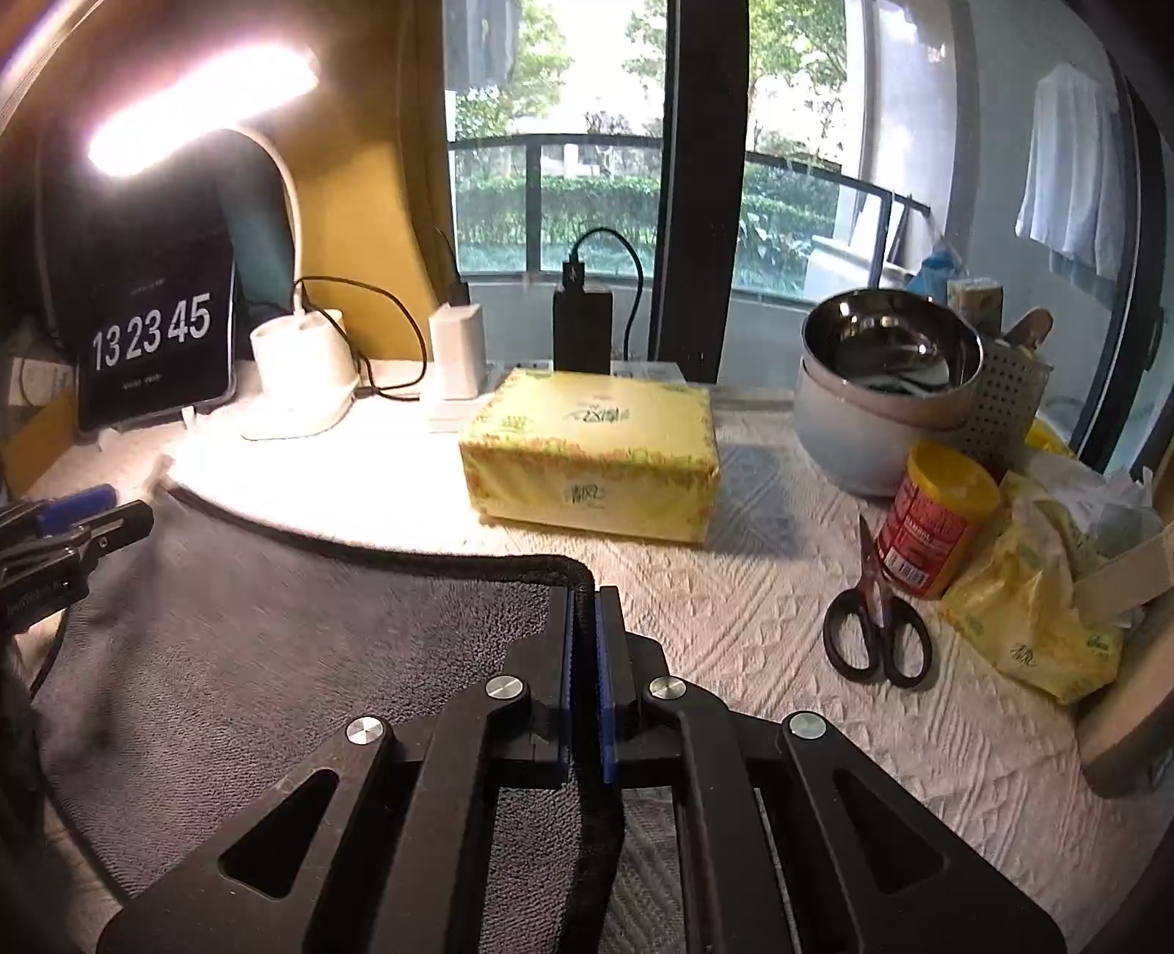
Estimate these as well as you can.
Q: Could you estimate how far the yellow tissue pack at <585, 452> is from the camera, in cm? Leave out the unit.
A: 19.9
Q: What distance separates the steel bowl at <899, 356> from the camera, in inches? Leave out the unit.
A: 8.7
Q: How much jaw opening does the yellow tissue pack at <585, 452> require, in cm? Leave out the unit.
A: 11.8
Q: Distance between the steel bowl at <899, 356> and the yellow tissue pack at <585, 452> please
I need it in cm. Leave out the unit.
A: 20.7
